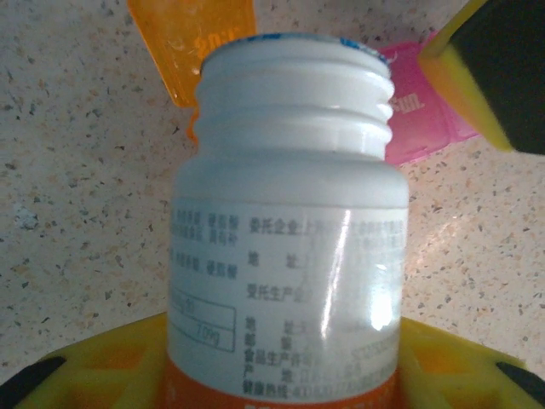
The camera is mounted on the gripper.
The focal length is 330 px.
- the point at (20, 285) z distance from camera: 4.8 in
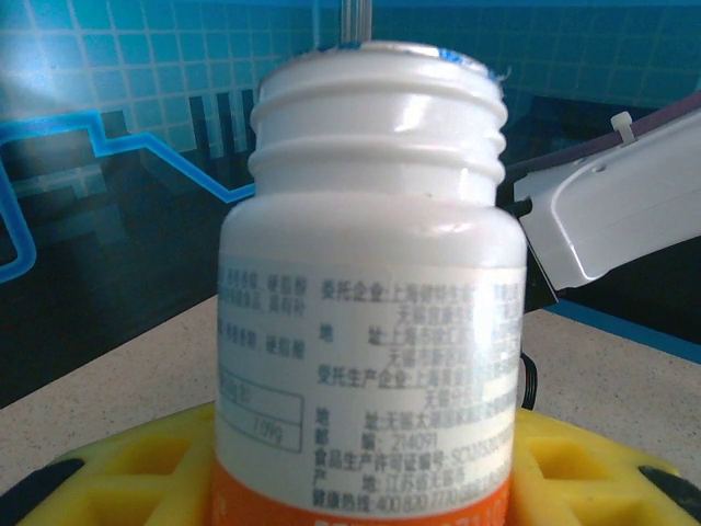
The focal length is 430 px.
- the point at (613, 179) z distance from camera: 7.9 in
